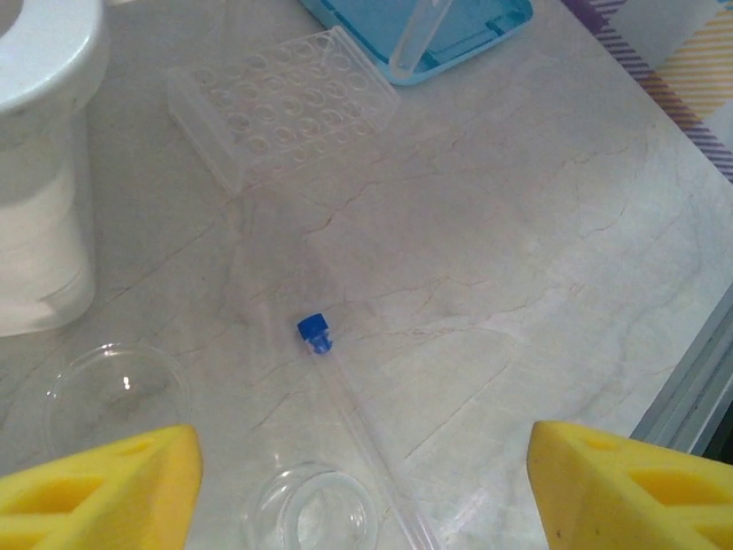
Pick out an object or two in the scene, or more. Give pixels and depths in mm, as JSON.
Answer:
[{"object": "tiny cup", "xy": [312, 510], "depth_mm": 220}]

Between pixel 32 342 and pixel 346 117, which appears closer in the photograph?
pixel 32 342

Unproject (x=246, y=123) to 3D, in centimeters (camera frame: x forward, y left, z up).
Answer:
(28.9, 7.3, 9.9)

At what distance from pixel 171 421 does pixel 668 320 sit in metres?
0.376

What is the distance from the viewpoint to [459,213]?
33.5 centimetres

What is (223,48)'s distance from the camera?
0.324m

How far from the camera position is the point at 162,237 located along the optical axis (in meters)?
0.251

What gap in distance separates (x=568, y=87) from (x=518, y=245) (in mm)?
228

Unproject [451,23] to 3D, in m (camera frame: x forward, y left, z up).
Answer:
(0.424, -0.087, 0.240)

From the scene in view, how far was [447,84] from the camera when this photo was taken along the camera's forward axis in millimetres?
393

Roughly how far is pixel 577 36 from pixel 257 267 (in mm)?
481

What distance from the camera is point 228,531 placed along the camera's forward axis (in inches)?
8.08

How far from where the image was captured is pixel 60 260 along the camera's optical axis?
159 mm

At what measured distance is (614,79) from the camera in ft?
1.637

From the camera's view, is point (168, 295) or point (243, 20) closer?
point (168, 295)

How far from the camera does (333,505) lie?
0.225 meters

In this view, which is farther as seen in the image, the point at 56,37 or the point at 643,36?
the point at 643,36

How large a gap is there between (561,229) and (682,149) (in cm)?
24.6
